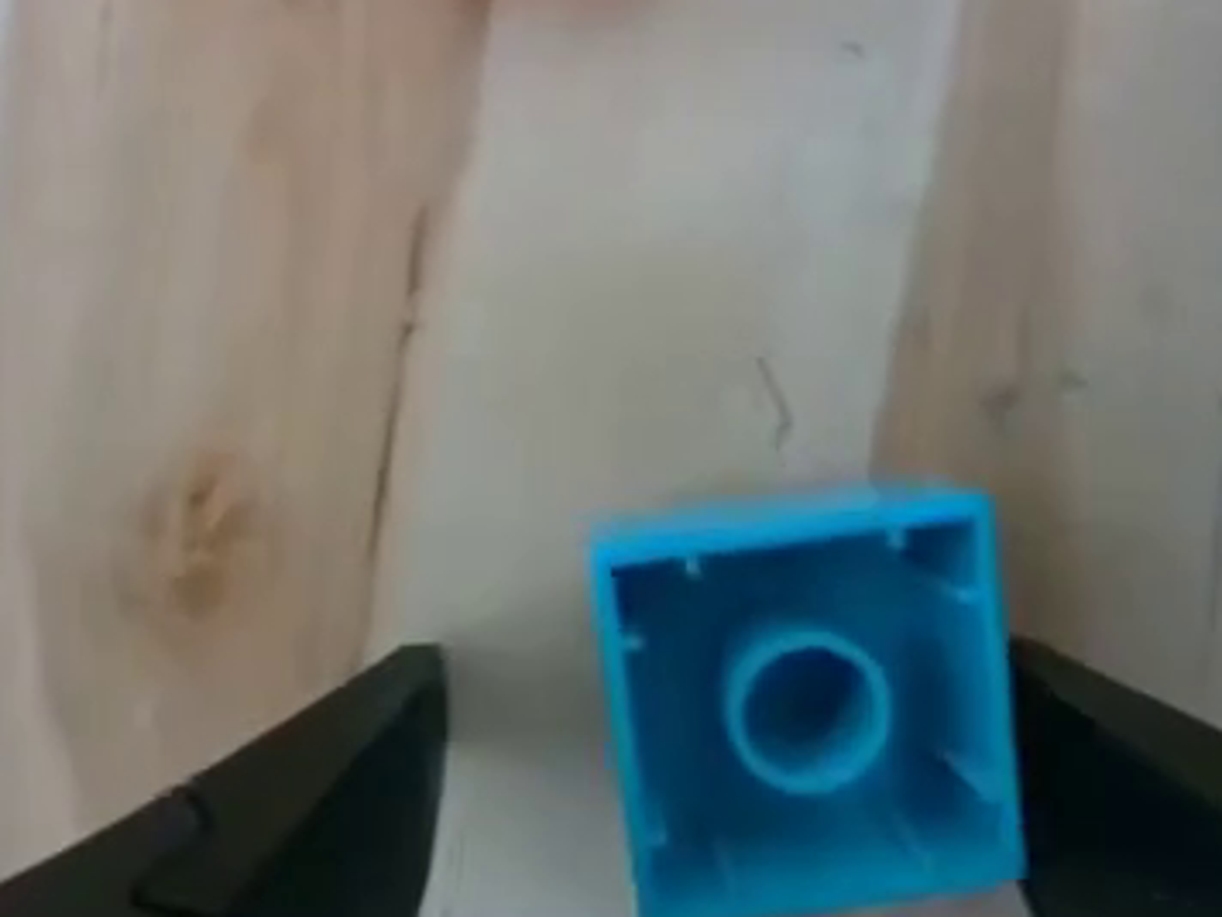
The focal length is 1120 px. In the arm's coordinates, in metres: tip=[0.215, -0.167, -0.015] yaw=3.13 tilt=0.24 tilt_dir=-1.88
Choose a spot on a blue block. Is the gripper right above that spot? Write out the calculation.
Blue block: at (798, 613)
Going straight down, the gripper lands at: (723, 684)
Gap right in the image: about 0.004 m
Gap up in the image: about 0.011 m
Image right, in the arm's axes = (cos(yaw), sin(yaw)) = (cos(3.13), sin(3.13)) = (-1.000, 0.012)
Image up, in the arm's axes = (-sin(yaw), cos(yaw)) = (-0.012, -1.000)
Move = gap right * image right + gap up * image up = 0.004 * (-1.000, 0.012) + 0.011 * (-0.012, -1.000) = (-0.004, -0.011) m
New position = tip + move = (0.215, -0.167) + (-0.004, -0.011) = (0.211, -0.178) m
Length of the move = sqrt((-0.004)^2 + (-0.011)^2) = 0.012 m
Lined up (within 0.02 m)? 0.012 < 0.02, so yes
